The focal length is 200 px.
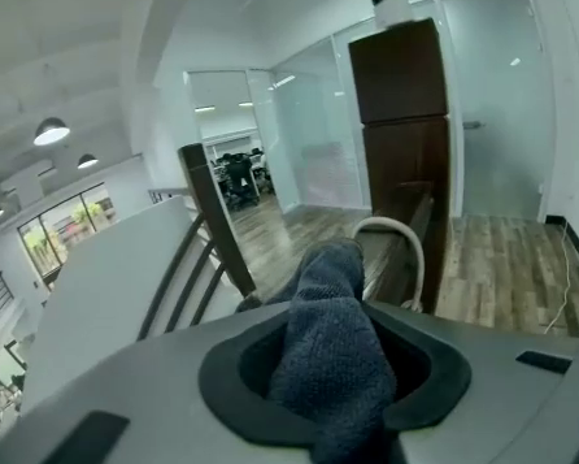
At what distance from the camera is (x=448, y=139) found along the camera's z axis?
0.203 meters

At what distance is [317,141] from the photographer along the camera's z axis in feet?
8.438

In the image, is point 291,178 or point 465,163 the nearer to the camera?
point 465,163

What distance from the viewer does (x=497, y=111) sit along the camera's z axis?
0.972 m

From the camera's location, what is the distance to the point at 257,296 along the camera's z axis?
171.6 cm

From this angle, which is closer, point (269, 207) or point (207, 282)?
point (207, 282)

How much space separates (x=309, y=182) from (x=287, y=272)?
1.687 m

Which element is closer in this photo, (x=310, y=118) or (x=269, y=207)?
(x=310, y=118)

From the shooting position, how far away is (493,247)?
115.8 cm

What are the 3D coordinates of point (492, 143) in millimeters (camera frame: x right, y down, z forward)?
(1958, -827, 1156)

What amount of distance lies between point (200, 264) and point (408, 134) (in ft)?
5.067

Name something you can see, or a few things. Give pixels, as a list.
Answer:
- cloth (332,358)

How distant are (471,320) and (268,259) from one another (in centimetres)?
190.2

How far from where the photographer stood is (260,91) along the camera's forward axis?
8.342ft

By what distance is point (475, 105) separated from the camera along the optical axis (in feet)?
3.624

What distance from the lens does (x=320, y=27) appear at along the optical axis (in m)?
1.610

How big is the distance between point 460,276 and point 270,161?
2.823 metres

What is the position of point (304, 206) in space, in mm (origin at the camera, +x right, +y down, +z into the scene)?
(253, -449, 3376)
